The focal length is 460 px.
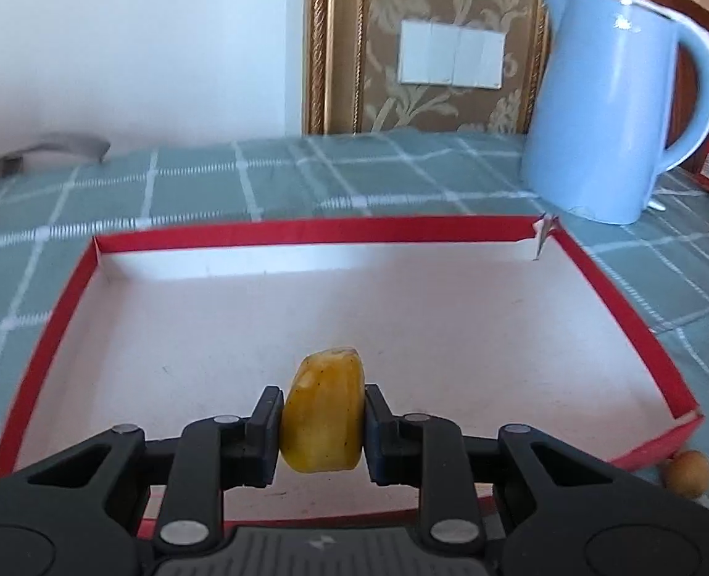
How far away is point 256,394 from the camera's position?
0.216 metres

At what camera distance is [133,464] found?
79 millimetres

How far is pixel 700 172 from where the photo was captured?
0.564m

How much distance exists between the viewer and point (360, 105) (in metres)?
0.596

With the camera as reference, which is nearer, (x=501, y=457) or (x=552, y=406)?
(x=501, y=457)

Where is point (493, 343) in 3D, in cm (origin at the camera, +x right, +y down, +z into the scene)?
(8.0, 3.2, 25.7)

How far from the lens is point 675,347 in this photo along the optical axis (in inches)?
10.60

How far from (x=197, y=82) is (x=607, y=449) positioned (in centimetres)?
63.6

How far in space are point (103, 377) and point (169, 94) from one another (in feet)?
1.649

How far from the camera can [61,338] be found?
0.203 m

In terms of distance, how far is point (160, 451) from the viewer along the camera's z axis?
0.091 m

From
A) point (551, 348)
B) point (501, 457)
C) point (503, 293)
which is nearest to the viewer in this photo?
point (501, 457)

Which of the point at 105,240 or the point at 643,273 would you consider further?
the point at 643,273

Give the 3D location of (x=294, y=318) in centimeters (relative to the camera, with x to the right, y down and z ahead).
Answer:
(-3.4, 1.7, 26.2)

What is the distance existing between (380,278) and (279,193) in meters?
0.151

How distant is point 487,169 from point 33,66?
61.6 centimetres

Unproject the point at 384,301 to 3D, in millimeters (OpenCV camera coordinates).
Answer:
(18, 8, 280)

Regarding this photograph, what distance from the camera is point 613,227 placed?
415mm

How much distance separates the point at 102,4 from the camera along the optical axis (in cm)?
46.6

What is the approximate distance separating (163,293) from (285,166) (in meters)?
0.227

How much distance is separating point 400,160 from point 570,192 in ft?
0.607

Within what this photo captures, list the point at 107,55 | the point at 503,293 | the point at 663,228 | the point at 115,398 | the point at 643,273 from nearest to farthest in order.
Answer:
1. the point at 115,398
2. the point at 503,293
3. the point at 643,273
4. the point at 663,228
5. the point at 107,55

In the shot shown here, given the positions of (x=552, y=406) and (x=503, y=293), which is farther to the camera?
(x=503, y=293)
